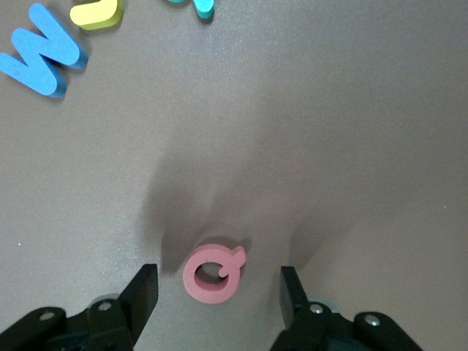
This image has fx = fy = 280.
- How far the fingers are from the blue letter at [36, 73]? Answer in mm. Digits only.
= 148
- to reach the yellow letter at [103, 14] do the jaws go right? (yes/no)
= no
